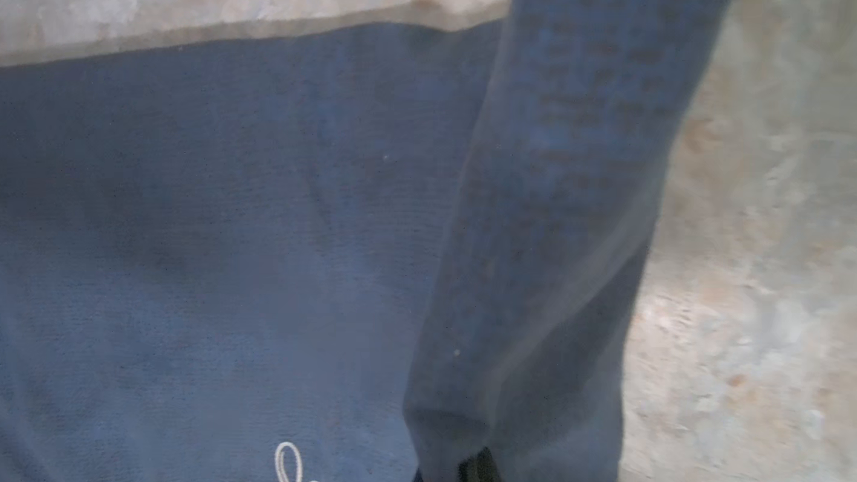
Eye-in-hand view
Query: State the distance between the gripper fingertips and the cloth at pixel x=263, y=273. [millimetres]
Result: 109
